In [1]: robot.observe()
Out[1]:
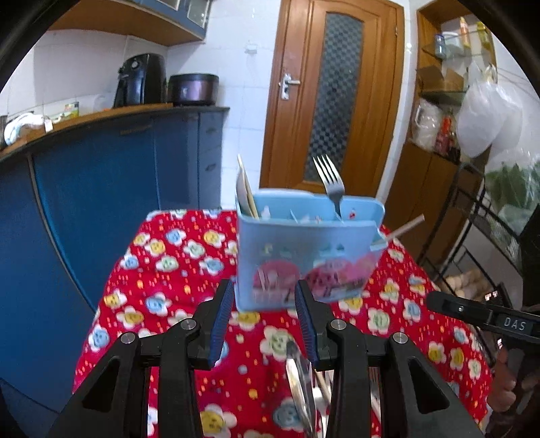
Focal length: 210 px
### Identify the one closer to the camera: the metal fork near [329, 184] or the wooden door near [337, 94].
metal fork

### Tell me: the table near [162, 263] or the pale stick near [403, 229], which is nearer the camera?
pale stick

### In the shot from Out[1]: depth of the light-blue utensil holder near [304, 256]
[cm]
20.7

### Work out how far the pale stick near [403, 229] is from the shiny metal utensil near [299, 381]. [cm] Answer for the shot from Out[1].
21.6

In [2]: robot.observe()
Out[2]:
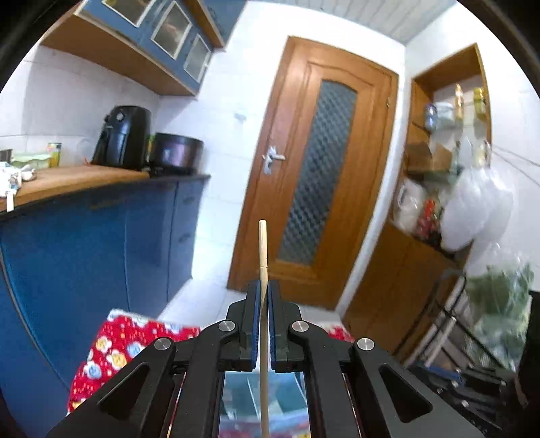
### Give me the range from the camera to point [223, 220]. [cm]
138.8

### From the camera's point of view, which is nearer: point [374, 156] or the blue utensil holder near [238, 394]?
blue utensil holder near [238, 394]

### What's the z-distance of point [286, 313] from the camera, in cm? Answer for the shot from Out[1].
24.1

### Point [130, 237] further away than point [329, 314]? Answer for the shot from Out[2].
no

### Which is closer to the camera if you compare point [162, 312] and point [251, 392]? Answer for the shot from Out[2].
point [251, 392]

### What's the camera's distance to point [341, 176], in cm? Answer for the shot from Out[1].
135.6

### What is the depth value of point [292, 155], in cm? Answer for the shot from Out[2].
122.6

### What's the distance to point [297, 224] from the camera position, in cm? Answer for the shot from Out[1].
18.5

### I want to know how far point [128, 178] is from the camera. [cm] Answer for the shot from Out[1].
53.3

